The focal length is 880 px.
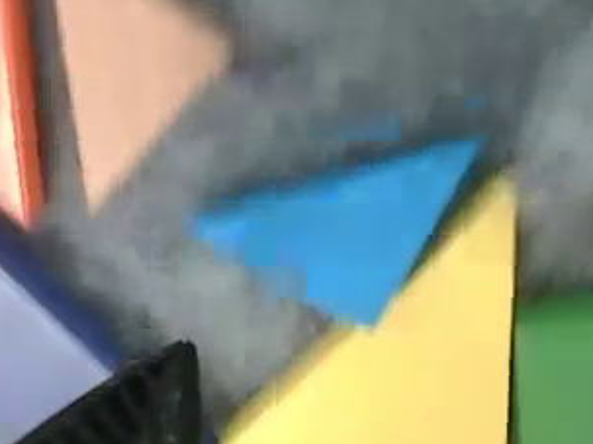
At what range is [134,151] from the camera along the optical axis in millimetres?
137

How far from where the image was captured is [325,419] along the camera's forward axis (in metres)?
0.152

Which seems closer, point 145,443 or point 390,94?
point 145,443

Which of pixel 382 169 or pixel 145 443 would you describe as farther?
pixel 382 169

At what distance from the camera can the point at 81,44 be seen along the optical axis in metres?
0.128

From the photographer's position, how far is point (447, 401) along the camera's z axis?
0.492 ft

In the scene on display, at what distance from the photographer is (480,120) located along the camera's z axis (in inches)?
5.56

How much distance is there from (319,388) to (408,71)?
0.180ft

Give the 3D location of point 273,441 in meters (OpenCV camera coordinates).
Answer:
(-0.004, 0.039, 0.154)

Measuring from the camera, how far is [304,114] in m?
0.141

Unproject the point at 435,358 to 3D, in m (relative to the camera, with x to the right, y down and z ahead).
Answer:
(0.023, 0.023, 0.147)

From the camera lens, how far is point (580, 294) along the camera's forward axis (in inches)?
5.93

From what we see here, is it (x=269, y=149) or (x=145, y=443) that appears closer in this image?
(x=145, y=443)

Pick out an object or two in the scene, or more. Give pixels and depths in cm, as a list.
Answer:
- tan triangle (118, 40): 12.8 cm

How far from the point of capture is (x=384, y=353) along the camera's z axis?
0.147 meters

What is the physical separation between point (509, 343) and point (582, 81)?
4.4 cm

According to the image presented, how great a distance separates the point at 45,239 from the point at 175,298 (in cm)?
2.4

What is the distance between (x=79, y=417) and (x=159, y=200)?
49 millimetres
